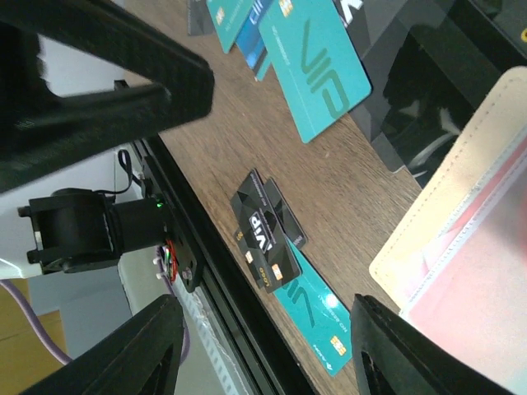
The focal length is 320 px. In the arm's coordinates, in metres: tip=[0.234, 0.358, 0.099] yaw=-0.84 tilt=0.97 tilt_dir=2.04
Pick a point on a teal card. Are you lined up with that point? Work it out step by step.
Teal card: pixel (315, 61)
Spot straight below the gripper: (413, 253)
Gap right in the image ≈ -0.065 m
Gap up in the image ≈ 0.088 m
Image right, in the arm's axes = (cos(yaw), sin(yaw)) = (cos(-0.84), sin(-0.84)) = (0.667, -0.745)
Image up, in the arm's axes = (-sin(yaw), cos(yaw)) = (0.745, 0.667)
Move = gap right × image right + gap up × image up = -0.065 × (0.667, -0.745) + 0.088 × (0.745, 0.667) = (0.022, 0.107) m
Target = tip + move = (0.234, 0.358) + (0.022, 0.107) = (0.256, 0.465) m
Length of the move = √(0.022² + 0.107²) = 0.109 m
Lined up (within 0.02 m)? 0.109 ≥ 0.02, so no
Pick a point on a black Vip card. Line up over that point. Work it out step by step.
Black Vip card: pixel (269, 253)
Spot straight below the gripper: (413, 253)
Gap right in the image ≈ -0.115 m
Gap up in the image ≈ -0.041 m
Image right, in the arm's axes = (cos(yaw), sin(yaw)) = (cos(-0.84), sin(-0.84)) = (0.667, -0.745)
Image up, in the arm's axes = (-sin(yaw), cos(yaw)) = (0.745, 0.667)
Move = gap right × image right + gap up × image up = -0.115 × (0.667, -0.745) + (-0.041) × (0.745, 0.667) = (-0.107, 0.058) m
Target = tip + move = (0.234, 0.358) + (-0.107, 0.058) = (0.127, 0.416) m
Length of the move = √((-0.107)² + 0.058²) = 0.122 m
Lined up to begin with (within 0.02 m)? 0.122 ≥ 0.02, so no
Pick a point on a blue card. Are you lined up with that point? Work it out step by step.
Blue card: pixel (229, 14)
Spot straight below the gripper: (413, 253)
Gap right in the image ≈ -0.156 m
Gap up in the image ≈ 0.133 m
Image right, in the arm's axes = (cos(yaw), sin(yaw)) = (cos(-0.84), sin(-0.84)) = (0.667, -0.745)
Image up, in the arm's axes = (-sin(yaw), cos(yaw)) = (0.745, 0.667)
Move = gap right × image right + gap up × image up = -0.156 × (0.667, -0.745) + 0.133 × (0.745, 0.667) = (-0.005, 0.205) m
Target = tip + move = (0.234, 0.358) + (-0.005, 0.205) = (0.229, 0.563) m
Length of the move = √((-0.005)² + 0.205²) = 0.205 m
Lined up (within 0.02 m)? 0.205 ≥ 0.02, so no
